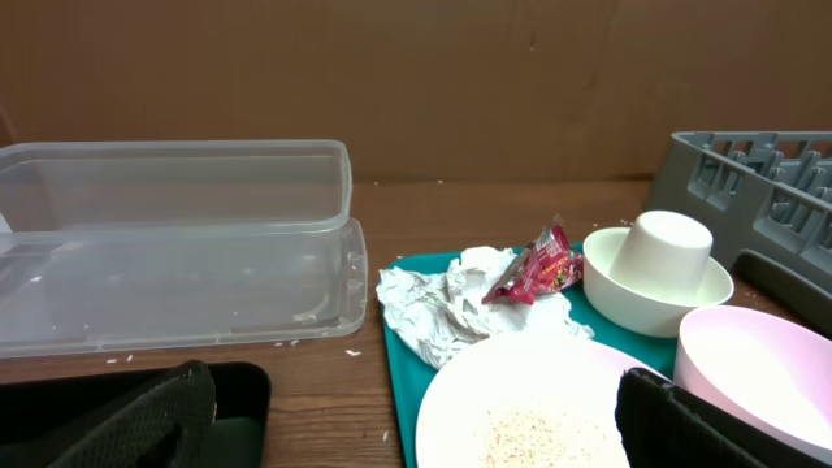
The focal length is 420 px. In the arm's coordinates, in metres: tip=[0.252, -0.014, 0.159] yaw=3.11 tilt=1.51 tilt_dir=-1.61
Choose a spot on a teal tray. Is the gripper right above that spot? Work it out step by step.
Teal tray: pixel (651, 350)
Going straight down, the gripper lands: below the picture
Gap right in the picture: about 0.198 m
Gap up in the picture: about 0.181 m
Picture right, in the arm's axes = (cos(yaw), sin(yaw)) = (cos(3.11), sin(3.11)) = (-1.000, 0.032)
Picture up, in the arm's axes = (-sin(yaw), cos(yaw)) = (-0.032, -1.000)
Move = gap right * picture right + gap up * picture up = 0.198 * (-1.000, 0.032) + 0.181 * (-0.032, -1.000) = (-0.204, -0.175) m
Target = tip + move = (0.252, -0.014) + (-0.204, -0.175) = (0.048, -0.189) m
Length of the move = sqrt((-0.204)^2 + (-0.175)^2) = 0.269 m
Lined up (within 0.02 m)? 0.269 >= 0.02, so no
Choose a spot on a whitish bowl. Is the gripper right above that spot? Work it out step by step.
Whitish bowl: pixel (648, 316)
Going straight down, the gripper lands: below the picture
Gap right in the picture: about 0.188 m
Gap up in the picture: about 0.188 m
Picture right, in the arm's axes = (cos(yaw), sin(yaw)) = (cos(3.11), sin(3.11)) = (-1.000, 0.032)
Picture up, in the arm's axes = (-sin(yaw), cos(yaw)) = (-0.032, -1.000)
Move = gap right * picture right + gap up * picture up = 0.188 * (-1.000, 0.032) + 0.188 * (-0.032, -1.000) = (-0.194, -0.182) m
Target = tip + move = (0.252, -0.014) + (-0.194, -0.182) = (0.058, -0.196) m
Length of the move = sqrt((-0.194)^2 + (-0.182)^2) = 0.266 m
Lined up (within 0.02 m)? 0.266 >= 0.02, so no
